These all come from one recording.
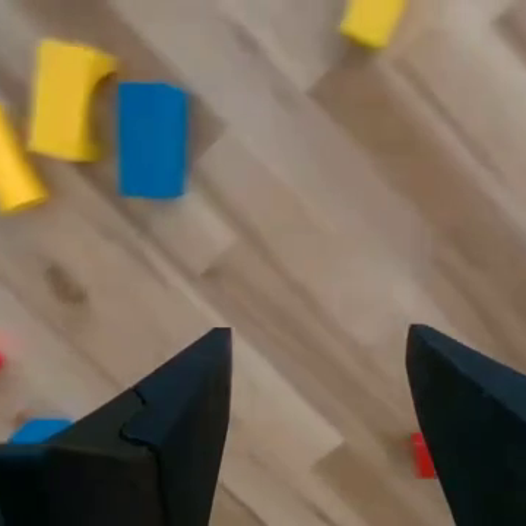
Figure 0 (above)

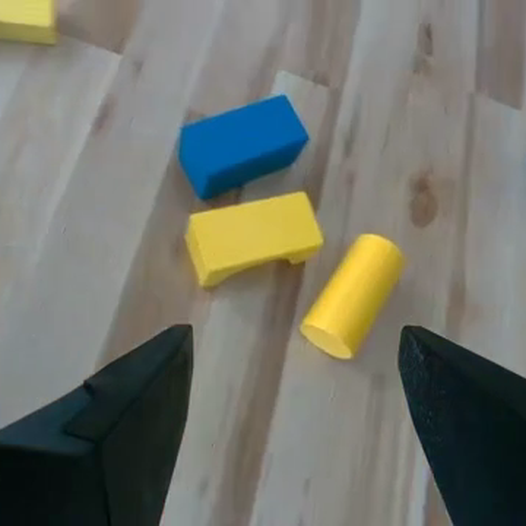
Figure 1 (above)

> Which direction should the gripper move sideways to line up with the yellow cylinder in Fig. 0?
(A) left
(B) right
(A)
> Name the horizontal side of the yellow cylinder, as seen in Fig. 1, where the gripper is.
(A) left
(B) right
(A)
